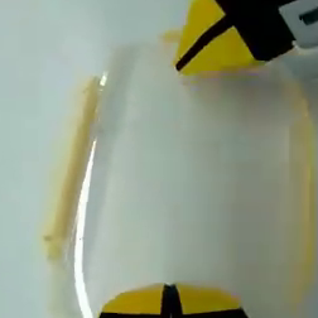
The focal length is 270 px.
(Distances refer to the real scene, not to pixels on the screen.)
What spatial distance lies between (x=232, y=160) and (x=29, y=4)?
0.27 m

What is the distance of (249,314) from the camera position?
12.5 centimetres

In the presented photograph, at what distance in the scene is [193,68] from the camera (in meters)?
0.14

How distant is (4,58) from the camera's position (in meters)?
0.20

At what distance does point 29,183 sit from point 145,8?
0.17 meters

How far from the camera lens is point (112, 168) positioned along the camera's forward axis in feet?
0.53

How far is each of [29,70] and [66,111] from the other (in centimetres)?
6.2

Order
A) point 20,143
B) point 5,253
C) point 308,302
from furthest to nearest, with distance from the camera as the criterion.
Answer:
point 20,143
point 5,253
point 308,302

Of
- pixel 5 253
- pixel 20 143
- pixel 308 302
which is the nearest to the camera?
pixel 308 302

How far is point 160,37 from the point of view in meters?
0.19

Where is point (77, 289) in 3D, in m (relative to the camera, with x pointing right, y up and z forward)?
(-0.048, -0.076, 0.137)

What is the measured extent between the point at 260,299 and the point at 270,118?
114 mm

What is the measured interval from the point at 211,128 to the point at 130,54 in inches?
3.31

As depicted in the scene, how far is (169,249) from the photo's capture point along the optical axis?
0.14m

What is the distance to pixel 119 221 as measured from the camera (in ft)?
0.49

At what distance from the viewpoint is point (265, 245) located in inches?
5.40

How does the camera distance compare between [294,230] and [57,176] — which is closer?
[294,230]

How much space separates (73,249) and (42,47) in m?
0.17

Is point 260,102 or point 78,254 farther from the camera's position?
point 260,102

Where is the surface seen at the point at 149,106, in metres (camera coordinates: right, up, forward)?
(-0.006, 0.034, 0.172)

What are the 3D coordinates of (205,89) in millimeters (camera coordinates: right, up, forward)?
(31, 47, 174)

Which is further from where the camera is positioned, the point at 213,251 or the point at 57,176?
the point at 57,176

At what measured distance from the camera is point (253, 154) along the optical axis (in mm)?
156
